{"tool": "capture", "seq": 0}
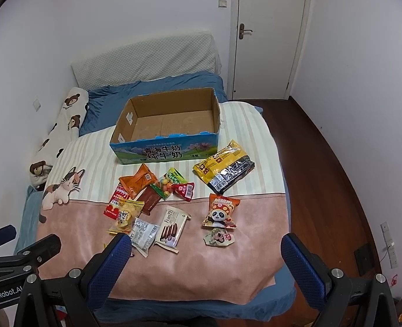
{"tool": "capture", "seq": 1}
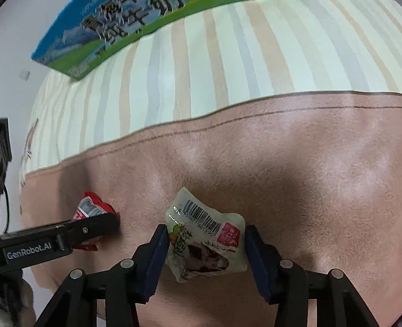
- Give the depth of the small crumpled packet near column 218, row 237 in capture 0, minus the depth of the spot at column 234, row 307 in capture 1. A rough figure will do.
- 1 foot
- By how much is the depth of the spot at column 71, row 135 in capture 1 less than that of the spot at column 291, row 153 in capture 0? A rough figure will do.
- 5 feet
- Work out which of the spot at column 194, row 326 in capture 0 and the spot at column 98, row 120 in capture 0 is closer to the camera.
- the spot at column 194, row 326 in capture 0
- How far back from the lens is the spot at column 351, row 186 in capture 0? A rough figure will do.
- 4 feet
